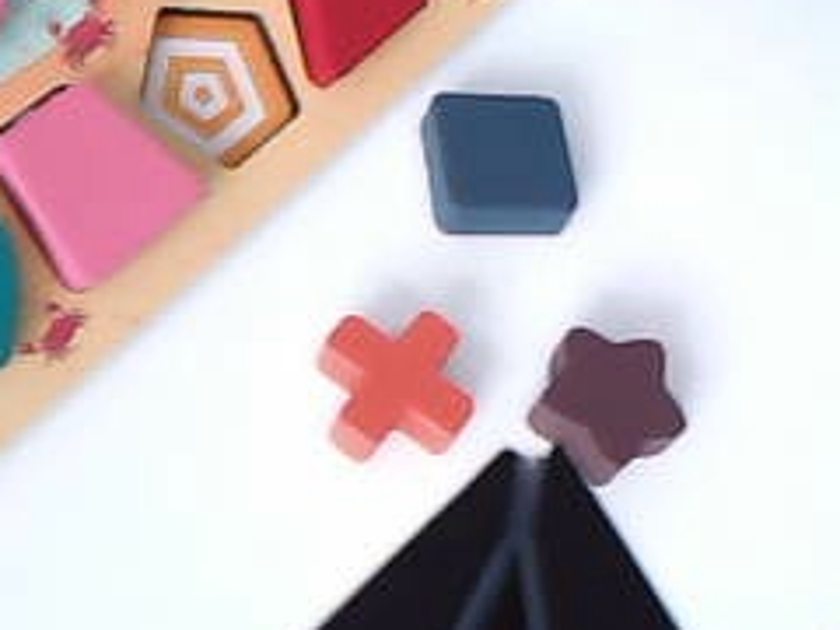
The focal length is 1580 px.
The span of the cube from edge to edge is 34 mm.
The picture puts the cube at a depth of 348 mm.
